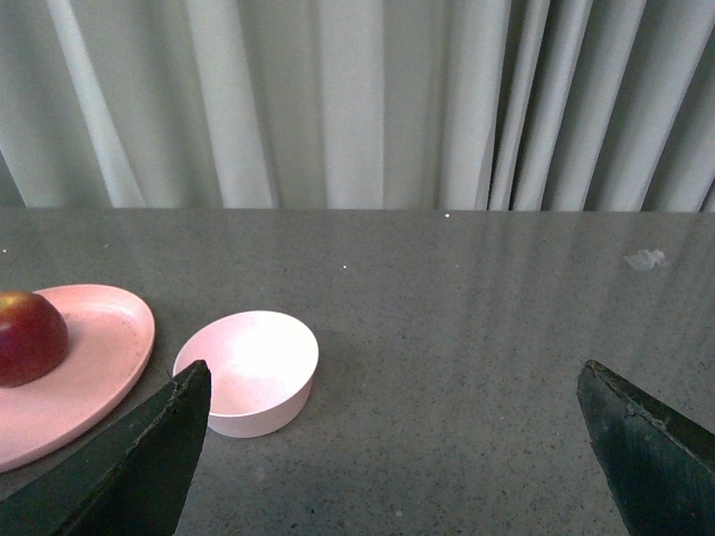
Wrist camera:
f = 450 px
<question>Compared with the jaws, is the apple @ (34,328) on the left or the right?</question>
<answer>The side of the gripper that the apple @ (34,328) is on is the left.</answer>
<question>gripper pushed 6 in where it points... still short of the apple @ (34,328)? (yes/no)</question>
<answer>Yes.</answer>
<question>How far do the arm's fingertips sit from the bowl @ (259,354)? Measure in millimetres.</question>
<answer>The bowl @ (259,354) is located 354 mm from the end effector's fingertips.</answer>
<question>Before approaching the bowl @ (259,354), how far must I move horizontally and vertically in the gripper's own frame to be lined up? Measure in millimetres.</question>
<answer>To center the bowl @ (259,354) on the tool axis, the gripper moves 105 mm left and 216 mm down.</answer>
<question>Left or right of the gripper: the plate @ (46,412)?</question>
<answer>Relative to the end effector, the plate @ (46,412) falls on the left.</answer>
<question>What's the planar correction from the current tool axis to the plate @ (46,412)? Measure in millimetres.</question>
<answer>In the end effector's frame, pointing the fingers straight at the plate @ (46,412) calls for a shift of 278 mm left and 225 mm down.</answer>
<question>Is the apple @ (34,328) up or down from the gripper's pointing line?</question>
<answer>In the gripper's frame, pointing straight at the apple @ (34,328) requires the gripper to move down.</answer>
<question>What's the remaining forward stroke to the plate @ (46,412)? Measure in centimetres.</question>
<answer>The along-axis distance from the fingertips to the plate @ (46,412) works out to 19.2 cm.</answer>
